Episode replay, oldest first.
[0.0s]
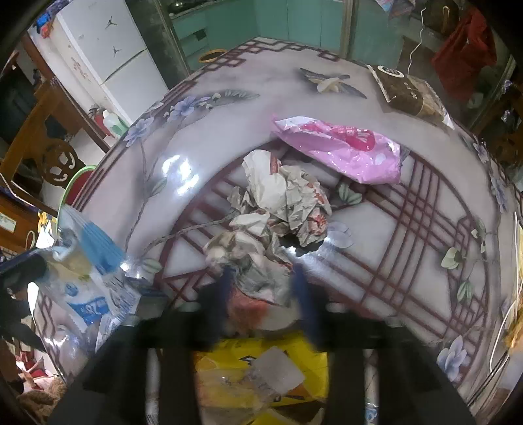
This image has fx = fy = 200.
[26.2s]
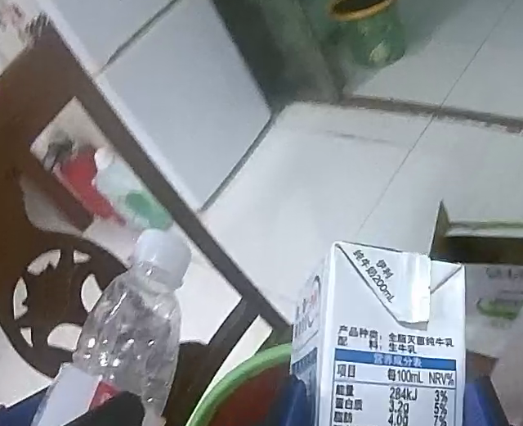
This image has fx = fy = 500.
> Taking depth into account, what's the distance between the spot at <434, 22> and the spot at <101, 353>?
My estimate is 2000mm.
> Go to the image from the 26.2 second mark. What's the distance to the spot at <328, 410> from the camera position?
107mm from the camera.
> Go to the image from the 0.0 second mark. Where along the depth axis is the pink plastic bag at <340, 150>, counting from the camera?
The camera is 187mm from the pink plastic bag at <340, 150>.
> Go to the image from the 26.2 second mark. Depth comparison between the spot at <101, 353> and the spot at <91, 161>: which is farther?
The spot at <91, 161> is farther.
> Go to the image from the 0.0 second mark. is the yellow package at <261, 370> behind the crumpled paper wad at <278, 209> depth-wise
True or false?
False.
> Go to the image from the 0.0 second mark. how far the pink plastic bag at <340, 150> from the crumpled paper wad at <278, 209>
About 103mm apart.
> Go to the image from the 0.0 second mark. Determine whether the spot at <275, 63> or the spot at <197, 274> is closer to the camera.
The spot at <197, 274>, it seems.
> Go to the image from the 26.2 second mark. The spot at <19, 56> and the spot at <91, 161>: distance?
Best guess: 1276mm.
